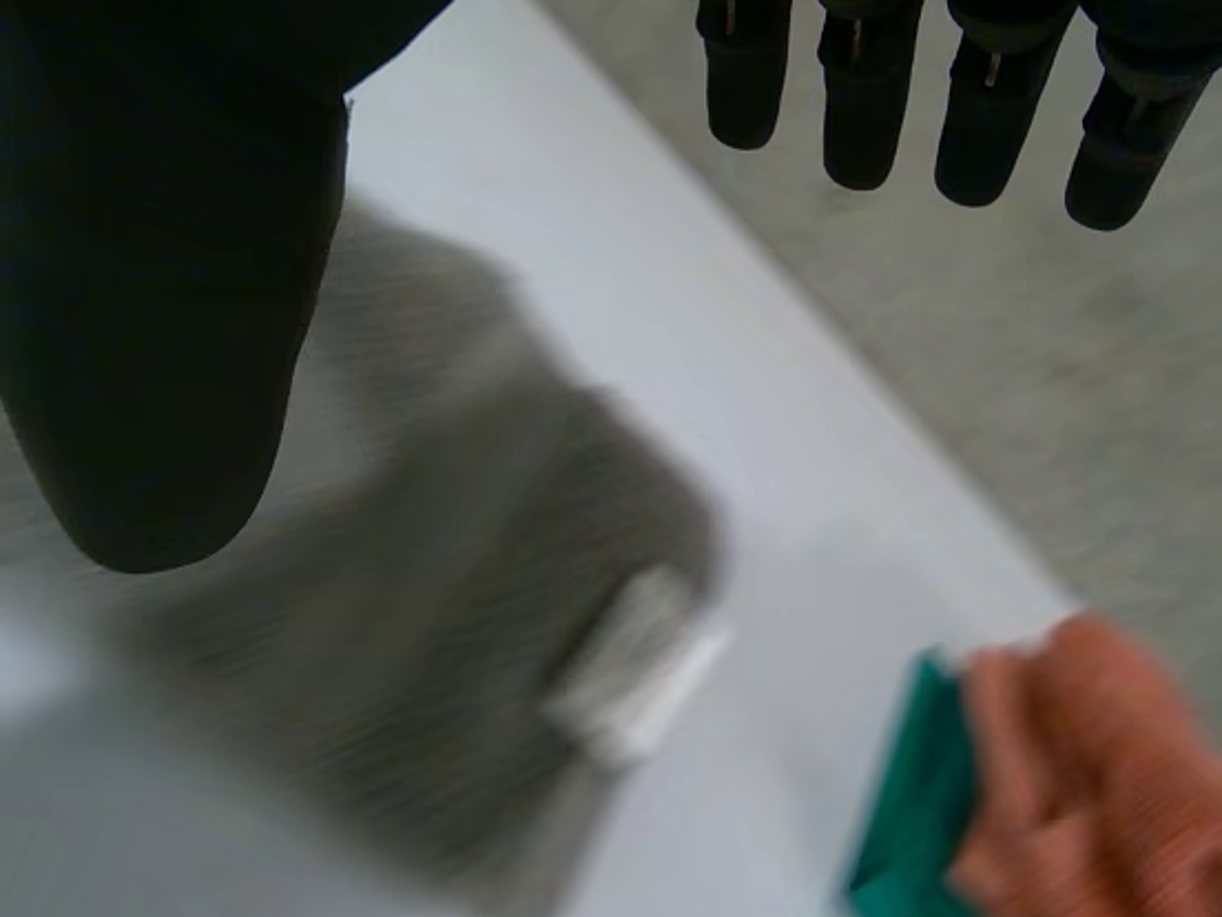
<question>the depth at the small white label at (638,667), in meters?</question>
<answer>0.300</answer>
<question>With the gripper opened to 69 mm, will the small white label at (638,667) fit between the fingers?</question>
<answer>yes</answer>
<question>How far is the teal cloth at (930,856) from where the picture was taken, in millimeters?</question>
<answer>285</answer>
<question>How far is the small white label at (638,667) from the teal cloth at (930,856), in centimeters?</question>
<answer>11.5</answer>
